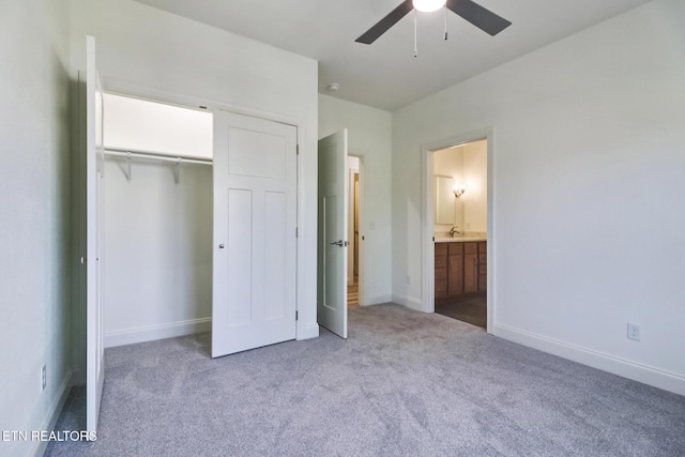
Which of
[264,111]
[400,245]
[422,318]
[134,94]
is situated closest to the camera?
[134,94]

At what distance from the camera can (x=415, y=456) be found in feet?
4.88

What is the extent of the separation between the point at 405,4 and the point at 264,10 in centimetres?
120

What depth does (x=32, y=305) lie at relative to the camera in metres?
1.46

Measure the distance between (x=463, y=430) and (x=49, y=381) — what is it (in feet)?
7.37

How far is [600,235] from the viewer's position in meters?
2.48

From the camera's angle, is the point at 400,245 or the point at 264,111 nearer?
the point at 264,111

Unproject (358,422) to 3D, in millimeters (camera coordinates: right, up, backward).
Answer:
(86, -1077, -1746)

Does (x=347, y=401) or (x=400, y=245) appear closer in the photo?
(x=347, y=401)

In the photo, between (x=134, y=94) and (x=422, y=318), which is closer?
(x=134, y=94)

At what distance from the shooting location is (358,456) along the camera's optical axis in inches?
58.6

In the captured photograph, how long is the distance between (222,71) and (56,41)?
3.55 feet

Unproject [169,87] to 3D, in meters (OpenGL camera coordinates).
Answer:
(-1.34, 1.10, -2.44)

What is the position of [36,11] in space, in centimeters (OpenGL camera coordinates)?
(-146, 104, -150)

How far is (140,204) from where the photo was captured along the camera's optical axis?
2.91 m

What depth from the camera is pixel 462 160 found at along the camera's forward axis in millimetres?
5492

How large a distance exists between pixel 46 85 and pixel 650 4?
12.7 ft

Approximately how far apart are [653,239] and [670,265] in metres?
0.20

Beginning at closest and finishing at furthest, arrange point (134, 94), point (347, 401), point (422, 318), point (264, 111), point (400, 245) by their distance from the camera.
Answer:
point (347, 401), point (134, 94), point (264, 111), point (422, 318), point (400, 245)

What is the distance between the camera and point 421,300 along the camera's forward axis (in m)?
4.06

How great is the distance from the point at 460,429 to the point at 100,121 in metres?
2.72

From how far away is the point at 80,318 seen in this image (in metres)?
2.19

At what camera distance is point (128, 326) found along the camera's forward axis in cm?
285
